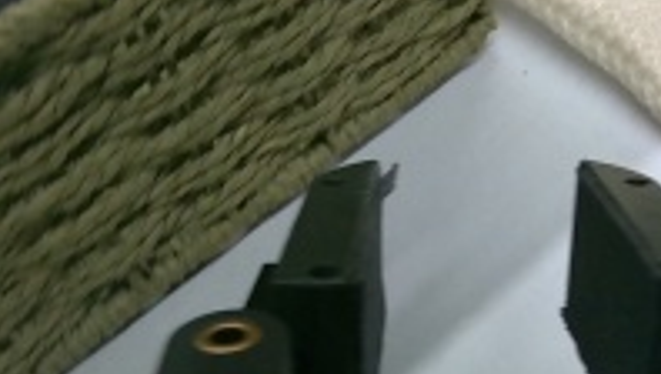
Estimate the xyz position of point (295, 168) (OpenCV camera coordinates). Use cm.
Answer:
(-0.8, -0.4, 17.5)

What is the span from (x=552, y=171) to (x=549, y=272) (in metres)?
0.029

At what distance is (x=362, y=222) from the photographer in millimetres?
94

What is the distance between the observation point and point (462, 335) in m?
0.151

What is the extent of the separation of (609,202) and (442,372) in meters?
0.065

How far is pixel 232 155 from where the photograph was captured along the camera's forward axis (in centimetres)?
16.1

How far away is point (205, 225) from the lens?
0.546 ft

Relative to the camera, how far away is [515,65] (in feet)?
0.649

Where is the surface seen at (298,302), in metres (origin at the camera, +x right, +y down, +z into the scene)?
(-0.003, 0.013, 0.081)

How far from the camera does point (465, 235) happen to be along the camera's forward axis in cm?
16.6

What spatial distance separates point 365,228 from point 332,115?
8.3 cm

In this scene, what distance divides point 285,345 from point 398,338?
0.083 metres

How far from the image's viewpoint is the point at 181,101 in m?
0.146

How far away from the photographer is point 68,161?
13.9 centimetres

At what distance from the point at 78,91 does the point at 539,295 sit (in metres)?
0.098

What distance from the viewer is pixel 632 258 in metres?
0.082

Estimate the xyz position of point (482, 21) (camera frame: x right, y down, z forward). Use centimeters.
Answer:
(4.1, -4.4, 19.3)

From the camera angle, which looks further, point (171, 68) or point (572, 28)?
point (572, 28)

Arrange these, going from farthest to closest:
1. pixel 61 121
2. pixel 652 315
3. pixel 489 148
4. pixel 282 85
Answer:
pixel 489 148 > pixel 282 85 > pixel 61 121 > pixel 652 315

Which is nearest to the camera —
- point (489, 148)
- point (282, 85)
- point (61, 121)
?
point (61, 121)

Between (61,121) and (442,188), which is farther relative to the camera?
(442,188)

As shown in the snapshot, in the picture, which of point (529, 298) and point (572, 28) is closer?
point (529, 298)
